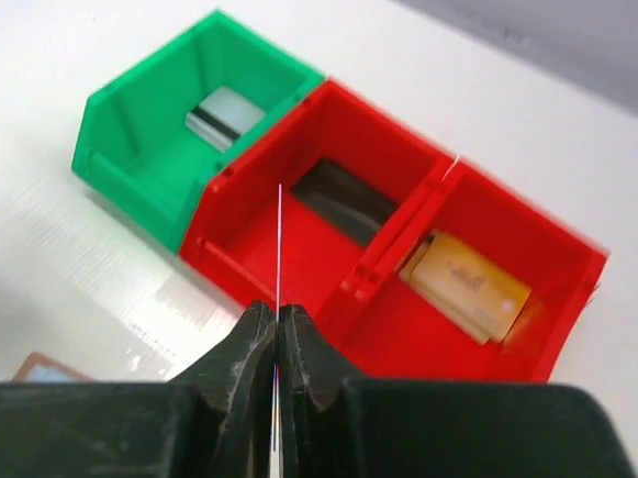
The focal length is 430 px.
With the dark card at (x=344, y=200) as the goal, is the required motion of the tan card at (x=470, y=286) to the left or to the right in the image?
left
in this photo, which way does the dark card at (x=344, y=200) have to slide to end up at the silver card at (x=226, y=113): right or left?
left
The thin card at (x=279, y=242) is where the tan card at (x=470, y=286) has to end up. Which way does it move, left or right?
left
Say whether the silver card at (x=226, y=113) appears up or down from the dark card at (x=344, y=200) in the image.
up
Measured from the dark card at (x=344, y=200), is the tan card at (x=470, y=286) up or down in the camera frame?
down
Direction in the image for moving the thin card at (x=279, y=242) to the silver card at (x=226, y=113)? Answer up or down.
up
